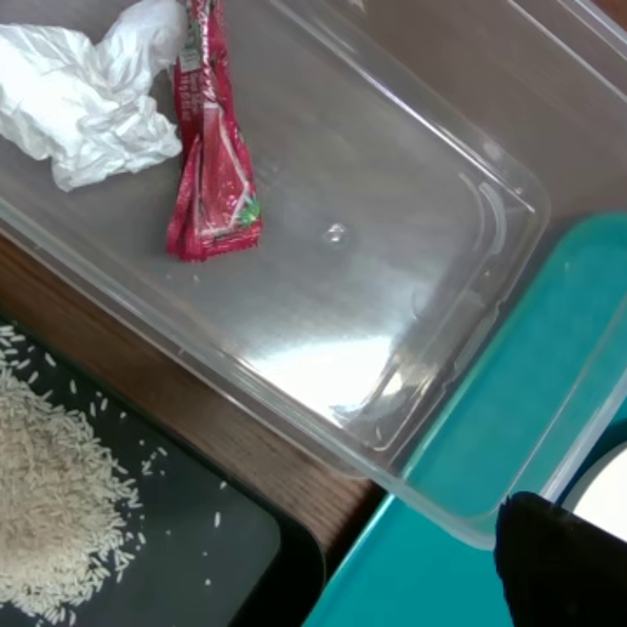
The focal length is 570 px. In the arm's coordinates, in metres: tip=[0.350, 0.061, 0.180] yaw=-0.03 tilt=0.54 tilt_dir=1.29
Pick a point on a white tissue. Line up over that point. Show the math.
White tissue: pixel (56, 87)
Spot straight below the gripper: (170, 409)
Gap right in the picture ≈ -0.050 m
Gap up in the picture ≈ 0.131 m
Picture right, in the arm's axes = (cos(yaw), sin(yaw)) = (cos(-0.03), sin(-0.03)) = (1.000, -0.030)
Picture up, in the arm's axes = (-sin(yaw), cos(yaw)) = (0.030, 1.000)
Move = gap right × picture right + gap up × picture up = -0.050 × (1.000, -0.030) + 0.131 × (0.030, 1.000) = (-0.046, 0.133) m
Goal = tip + move = (0.350, 0.061) + (-0.046, 0.133) = (0.304, 0.194) m
Distance to move = √((-0.046)² + 0.133²) = 0.141 m
Lined up already (within 0.02 m)? 0.141 ≥ 0.02, so no
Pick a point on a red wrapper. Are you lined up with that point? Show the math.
Red wrapper: pixel (218, 220)
Spot straight below the gripper: (170, 409)
Gap right in the picture ≈ 0.017 m
Gap up in the picture ≈ 0.086 m
Picture right, in the arm's axes = (cos(yaw), sin(yaw)) = (cos(-0.03), sin(-0.03)) = (1.000, -0.030)
Picture up, in the arm's axes = (-sin(yaw), cos(yaw)) = (0.030, 1.000)
Move = gap right × picture right + gap up × picture up = 0.017 × (1.000, -0.030) + 0.086 × (0.030, 1.000) = (0.020, 0.085) m
Goal = tip + move = (0.350, 0.061) + (0.020, 0.085) = (0.370, 0.146) m
Distance to move = √(0.020² + 0.085²) = 0.087 m
Lined up (within 0.02 m)? 0.087 ≥ 0.02, so no
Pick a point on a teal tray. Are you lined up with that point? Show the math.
Teal tray: pixel (415, 577)
Spot straight below the gripper: (170, 409)
Gap right in the picture ≈ 0.127 m
Gap up in the picture ≈ -0.085 m
Picture right, in the arm's axes = (cos(yaw), sin(yaw)) = (cos(-0.03), sin(-0.03)) = (1.000, -0.030)
Picture up, in the arm's axes = (-sin(yaw), cos(yaw)) = (0.030, 1.000)
Move = gap right × picture right + gap up × picture up = 0.127 × (1.000, -0.030) + (-0.085) × (0.030, 1.000) = (0.124, -0.089) m
Goal = tip + move = (0.350, 0.061) + (0.124, -0.089) = (0.474, -0.028) m
Distance to move = √(0.124² + (-0.089)²) = 0.153 m
Lined up (within 0.02 m)? 0.153 ≥ 0.02, so no
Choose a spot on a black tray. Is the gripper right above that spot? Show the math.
Black tray: pixel (256, 556)
Spot straight below the gripper: (170, 409)
Gap right in the picture ≈ 0.044 m
Gap up in the picture ≈ -0.072 m
Picture right, in the arm's axes = (cos(yaw), sin(yaw)) = (cos(-0.03), sin(-0.03)) = (1.000, -0.030)
Picture up, in the arm's axes = (-sin(yaw), cos(yaw)) = (0.030, 1.000)
Move = gap right × picture right + gap up × picture up = 0.044 × (1.000, -0.030) + (-0.072) × (0.030, 1.000) = (0.042, -0.073) m
Goal = tip + move = (0.350, 0.061) + (0.042, -0.073) = (0.392, -0.012) m
Distance to move = √(0.042² + (-0.073)²) = 0.084 m
Lined up (within 0.02 m)? 0.084 ≥ 0.02, so no
